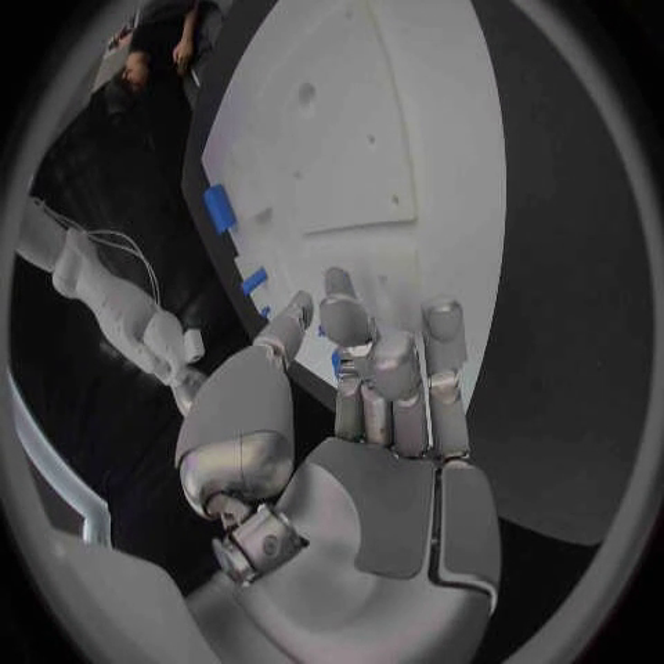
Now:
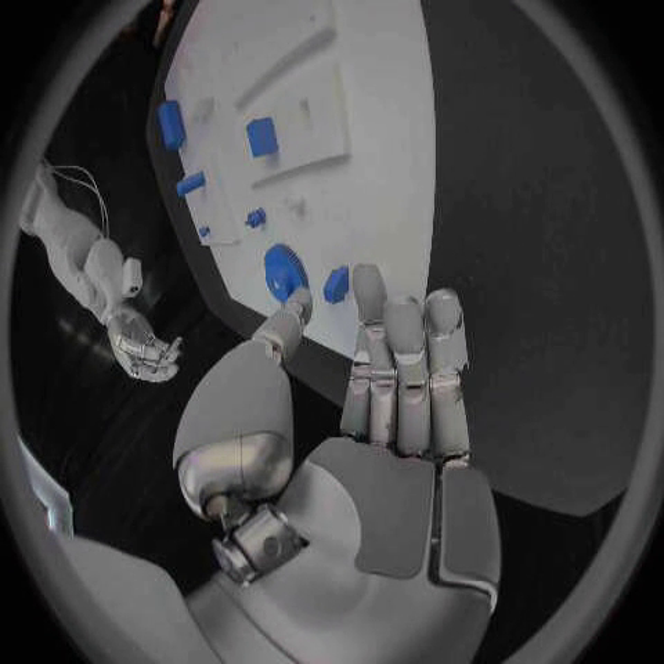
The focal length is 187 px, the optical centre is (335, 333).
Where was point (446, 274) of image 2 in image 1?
[481, 401]
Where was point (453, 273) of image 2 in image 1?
[486, 401]
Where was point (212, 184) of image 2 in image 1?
[273, 278]
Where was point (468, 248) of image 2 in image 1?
[499, 392]
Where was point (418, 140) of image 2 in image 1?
[476, 331]
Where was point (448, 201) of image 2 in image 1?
[490, 365]
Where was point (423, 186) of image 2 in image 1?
[474, 359]
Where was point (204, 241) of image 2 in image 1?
[260, 310]
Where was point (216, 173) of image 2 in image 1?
[279, 274]
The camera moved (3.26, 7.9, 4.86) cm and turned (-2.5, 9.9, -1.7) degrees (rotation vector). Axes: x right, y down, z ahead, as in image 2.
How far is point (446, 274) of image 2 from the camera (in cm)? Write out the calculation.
Same point in image 1: (481, 401)
Lens distortion: too large to triangulate
Depth by eye: about 11.0 cm
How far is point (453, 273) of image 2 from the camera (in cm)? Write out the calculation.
Same point in image 1: (486, 401)
Lens distortion: too large to triangulate
Depth by eye: about 10.7 cm
